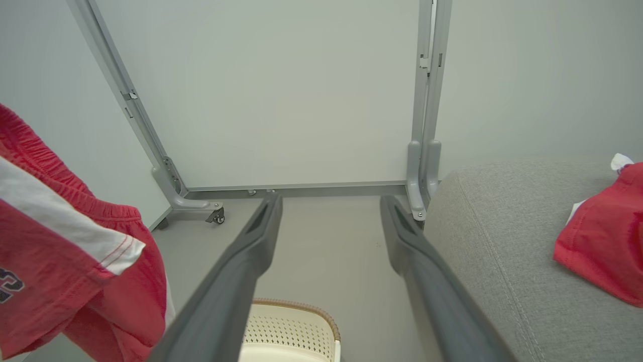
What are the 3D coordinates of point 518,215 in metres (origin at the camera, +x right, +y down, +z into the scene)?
(0.276, 0.049, 0.339)

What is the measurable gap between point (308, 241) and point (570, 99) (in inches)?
35.07

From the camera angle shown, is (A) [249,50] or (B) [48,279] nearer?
(B) [48,279]

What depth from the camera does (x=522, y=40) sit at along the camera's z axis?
0.623 m

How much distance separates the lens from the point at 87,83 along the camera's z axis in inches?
26.27

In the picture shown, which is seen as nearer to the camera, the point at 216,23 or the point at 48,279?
the point at 48,279

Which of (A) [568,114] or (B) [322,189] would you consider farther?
(B) [322,189]

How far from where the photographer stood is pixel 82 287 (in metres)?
0.179

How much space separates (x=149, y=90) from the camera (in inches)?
33.61

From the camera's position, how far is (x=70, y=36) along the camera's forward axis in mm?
619

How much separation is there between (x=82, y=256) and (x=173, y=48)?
31.98 inches

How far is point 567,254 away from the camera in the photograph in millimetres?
260

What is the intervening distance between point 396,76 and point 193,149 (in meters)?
0.789

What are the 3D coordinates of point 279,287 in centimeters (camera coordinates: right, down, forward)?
(-11.8, 30.5, 70.2)

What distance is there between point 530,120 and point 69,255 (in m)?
1.014

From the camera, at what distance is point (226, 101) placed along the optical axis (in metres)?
0.842

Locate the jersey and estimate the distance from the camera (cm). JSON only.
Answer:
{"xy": [60, 241], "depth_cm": 16.6}

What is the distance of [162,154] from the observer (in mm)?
971
